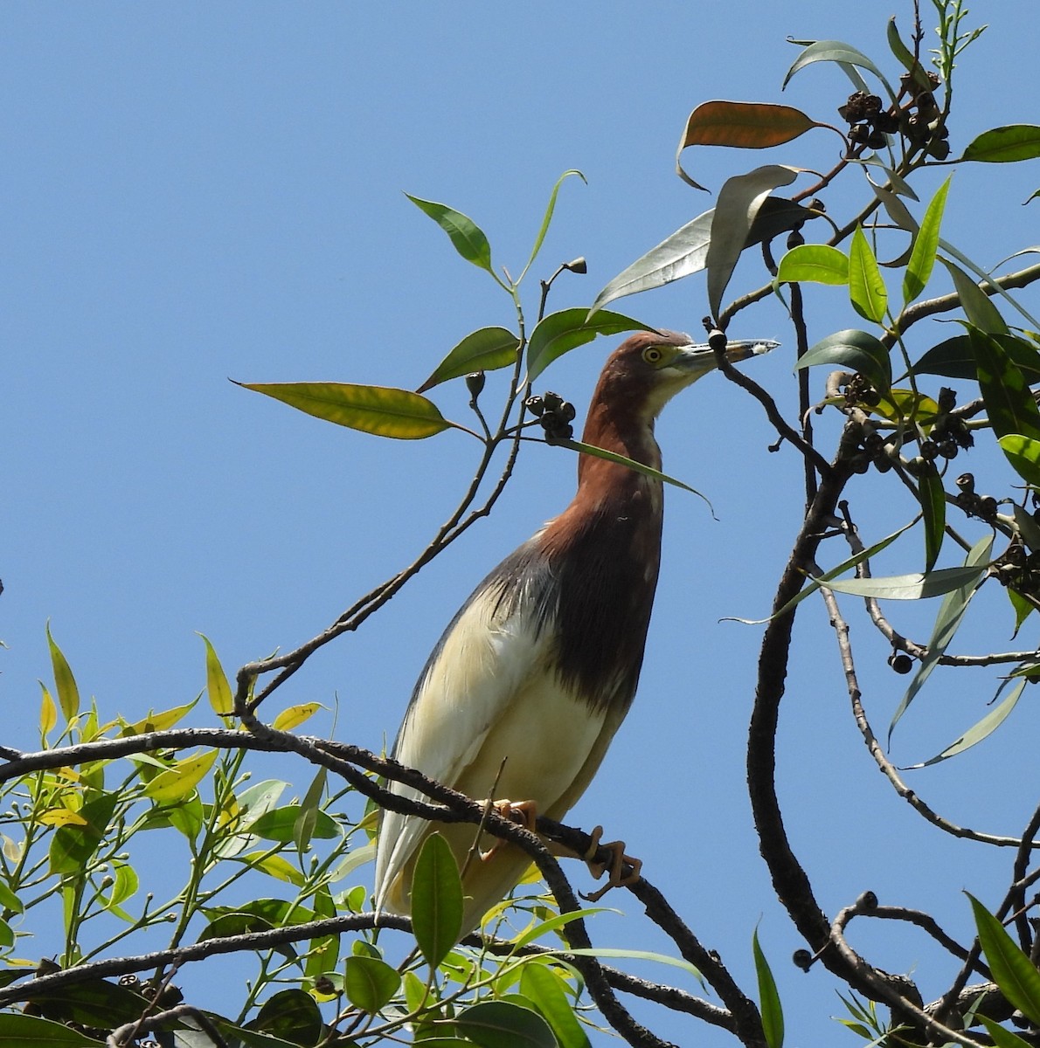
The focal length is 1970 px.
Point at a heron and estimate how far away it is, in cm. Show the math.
Pixel: (547, 641)
Endpoints: (405, 913), (686, 335)
Size in the image = √((686 − 405)² + (913 − 335)²) = 643 px
Actual size ≈ 37.0 cm
Distance from the camera = focal length × actual size ÷ size in the image = 1970 × 37.0 ÷ 643 = 113.4 cm
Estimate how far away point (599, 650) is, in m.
1.123
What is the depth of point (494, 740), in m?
1.120
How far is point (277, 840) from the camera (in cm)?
95.0
